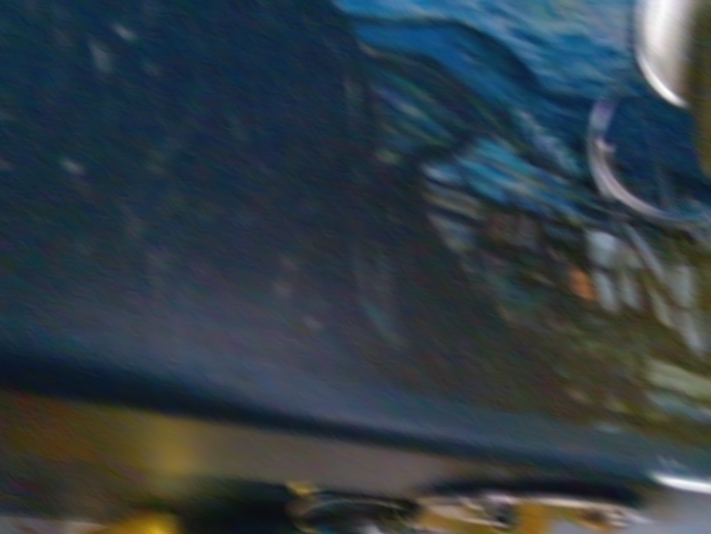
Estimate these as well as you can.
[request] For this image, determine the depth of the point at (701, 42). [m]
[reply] Around 0.053 meters
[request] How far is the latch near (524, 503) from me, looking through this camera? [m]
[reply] Around 0.069 meters
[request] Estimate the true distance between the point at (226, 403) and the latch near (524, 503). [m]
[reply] Around 0.038 meters
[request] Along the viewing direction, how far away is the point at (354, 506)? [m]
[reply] Around 0.076 meters
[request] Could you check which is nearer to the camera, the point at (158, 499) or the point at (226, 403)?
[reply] The point at (226, 403)
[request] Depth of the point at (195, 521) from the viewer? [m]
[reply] Around 0.092 meters
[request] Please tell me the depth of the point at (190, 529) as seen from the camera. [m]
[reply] Around 0.096 meters
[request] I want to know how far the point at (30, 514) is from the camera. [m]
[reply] Around 0.087 meters
